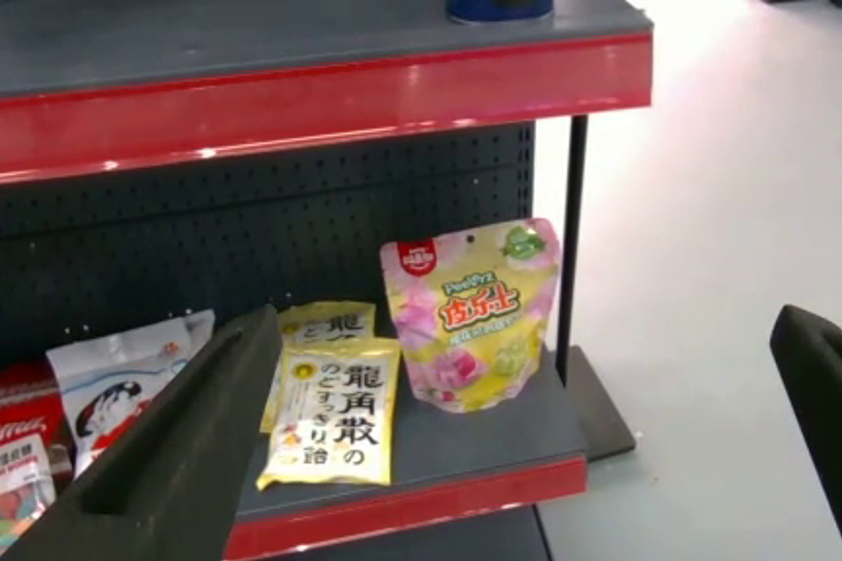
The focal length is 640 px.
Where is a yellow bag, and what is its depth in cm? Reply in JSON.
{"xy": [330, 447], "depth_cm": 64.7}
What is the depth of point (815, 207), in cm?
183.7
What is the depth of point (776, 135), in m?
2.08
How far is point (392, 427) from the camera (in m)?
0.69
